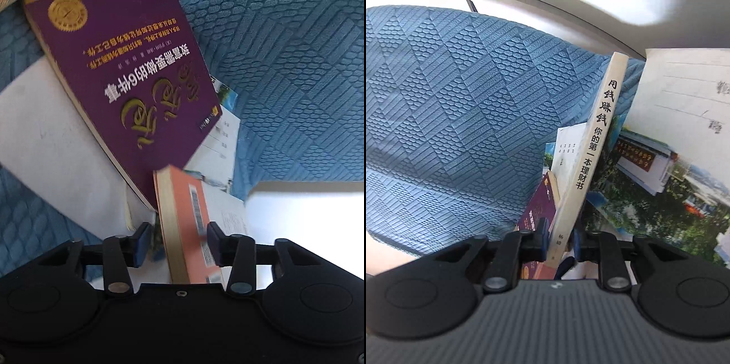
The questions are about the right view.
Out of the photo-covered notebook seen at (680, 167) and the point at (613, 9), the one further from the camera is the point at (613, 9).
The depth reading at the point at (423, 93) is 28.2 cm.
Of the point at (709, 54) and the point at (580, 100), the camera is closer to the point at (709, 54).
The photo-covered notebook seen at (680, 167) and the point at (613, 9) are 28.8 cm apart.
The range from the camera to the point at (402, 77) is 25.8 cm.
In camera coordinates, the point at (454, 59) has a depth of 26.2 cm.
